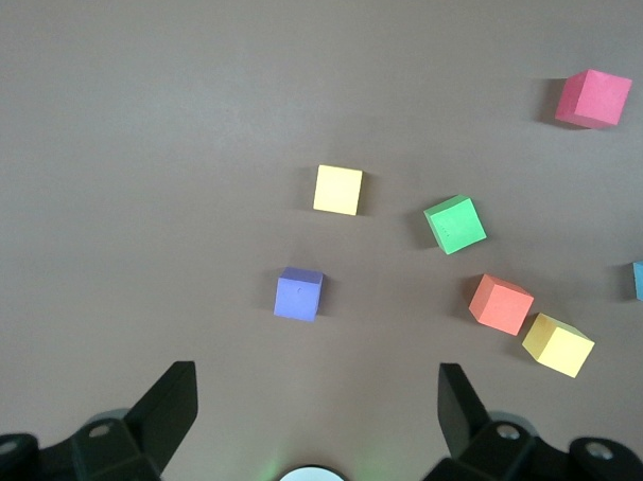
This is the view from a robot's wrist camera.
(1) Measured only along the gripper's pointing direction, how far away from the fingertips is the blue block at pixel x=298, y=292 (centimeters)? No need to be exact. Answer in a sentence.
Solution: Ignoring sideways offset, the blue block at pixel x=298, y=292 is ahead of the fingertips along the approach axis by 43 centimeters.
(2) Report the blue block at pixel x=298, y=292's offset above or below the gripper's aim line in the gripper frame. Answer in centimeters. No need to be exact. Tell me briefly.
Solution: Move 7 centimeters down.
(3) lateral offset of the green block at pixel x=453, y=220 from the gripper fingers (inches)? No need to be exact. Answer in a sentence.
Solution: The TCP must translate sideways to align with the green block at pixel x=453, y=220, by 6 inches right.
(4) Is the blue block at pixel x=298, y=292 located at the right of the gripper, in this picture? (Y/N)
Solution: N.
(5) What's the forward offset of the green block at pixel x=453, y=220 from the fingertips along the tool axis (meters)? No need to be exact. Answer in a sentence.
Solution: For the fingertips to be even with the green block at pixel x=453, y=220, the arm must advance 0.41 meters.
